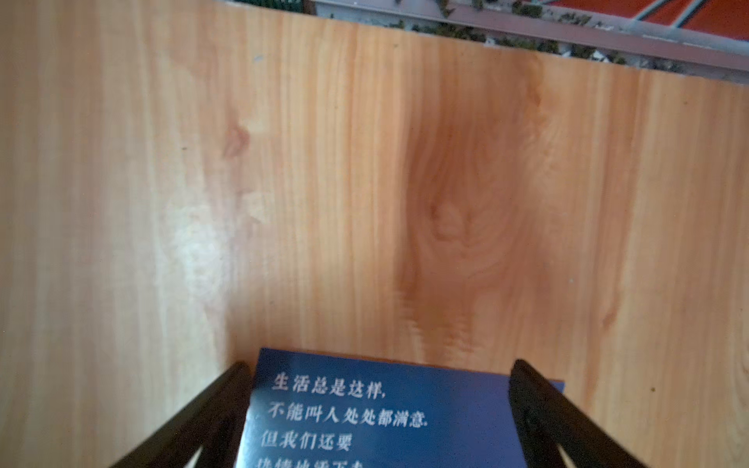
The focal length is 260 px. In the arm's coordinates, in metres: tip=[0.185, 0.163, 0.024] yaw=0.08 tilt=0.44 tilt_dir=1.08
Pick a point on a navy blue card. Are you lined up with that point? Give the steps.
Navy blue card: pixel (336, 412)
Going straight down, the gripper lands at: (372, 358)
Gap right in the image ≈ -0.015 m
Gap up in the image ≈ -0.019 m
Image right, in the arm's axes = (cos(yaw), sin(yaw)) = (cos(0.08), sin(0.08)) = (0.997, 0.080)
Image up, in the arm's axes = (-sin(yaw), cos(yaw)) = (-0.080, 0.997)
Move = gap right × image right + gap up × image up = -0.015 × (0.997, 0.080) + (-0.019) × (-0.080, 0.997) = (-0.013, -0.020) m
Target = tip + move = (0.185, 0.163) + (-0.013, -0.020) = (0.172, 0.143) m
Length of the move = √((-0.013)² + (-0.020)²) = 0.024 m
Lined up (within 0.02 m)? 0.024 ≥ 0.02, so no
